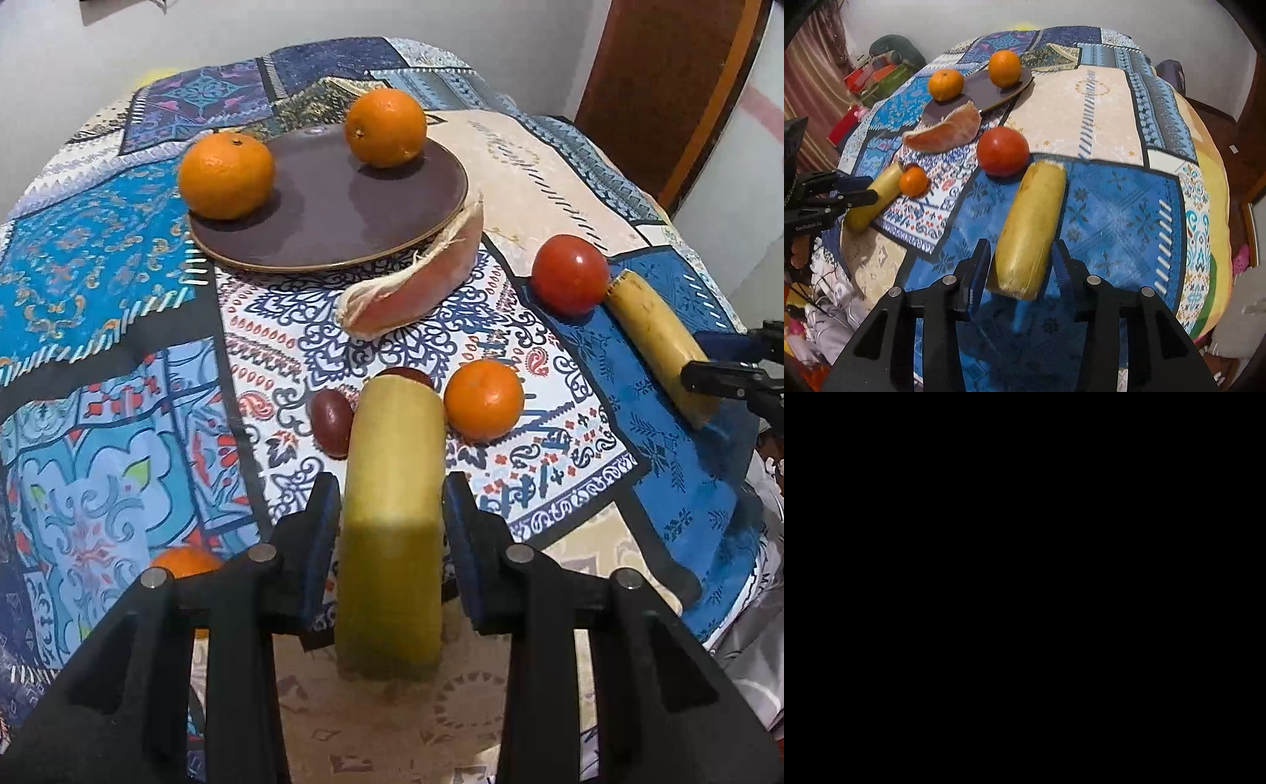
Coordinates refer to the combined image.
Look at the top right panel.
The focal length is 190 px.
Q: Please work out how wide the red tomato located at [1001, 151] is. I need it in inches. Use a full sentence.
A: The true width of the red tomato located at [1001, 151] is 1.9 inches.
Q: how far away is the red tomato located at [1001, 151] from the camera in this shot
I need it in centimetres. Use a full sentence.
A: The range from the camera to the red tomato located at [1001, 151] is 15.4 centimetres.
